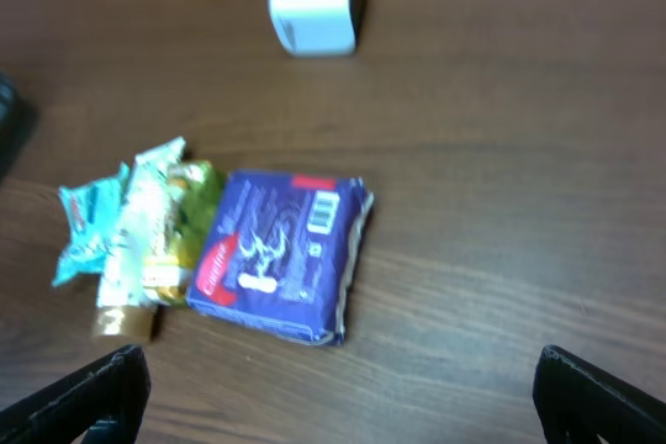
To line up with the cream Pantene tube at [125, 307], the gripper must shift left.
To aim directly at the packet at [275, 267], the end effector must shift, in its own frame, down.
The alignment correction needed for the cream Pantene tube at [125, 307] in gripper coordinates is 190 mm to the left and 144 mm down.
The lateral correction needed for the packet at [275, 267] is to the left.
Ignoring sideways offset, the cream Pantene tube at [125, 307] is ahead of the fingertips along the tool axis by 213 mm.
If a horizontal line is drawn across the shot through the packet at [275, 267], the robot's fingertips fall below it.
